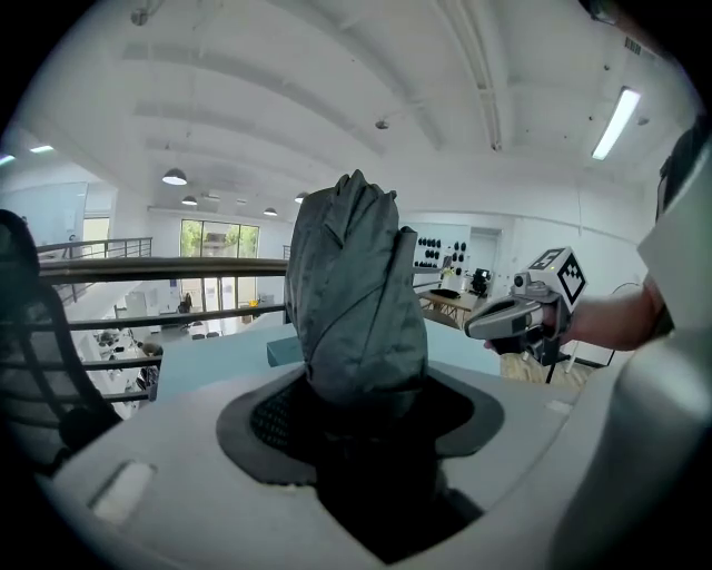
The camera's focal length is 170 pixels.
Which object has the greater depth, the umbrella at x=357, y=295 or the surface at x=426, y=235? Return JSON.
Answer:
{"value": "surface at x=426, y=235"}
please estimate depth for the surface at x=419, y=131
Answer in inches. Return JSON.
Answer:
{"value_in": 100.8}
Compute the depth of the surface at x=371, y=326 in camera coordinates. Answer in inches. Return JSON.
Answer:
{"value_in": 3.6}
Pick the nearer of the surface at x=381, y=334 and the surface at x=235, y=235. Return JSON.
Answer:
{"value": "surface at x=381, y=334"}
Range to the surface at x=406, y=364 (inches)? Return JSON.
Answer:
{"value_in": 3.5}
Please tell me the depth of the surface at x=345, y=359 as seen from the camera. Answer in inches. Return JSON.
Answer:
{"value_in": 3.4}
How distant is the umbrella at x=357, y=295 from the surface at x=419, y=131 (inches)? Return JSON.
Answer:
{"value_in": 158.7}
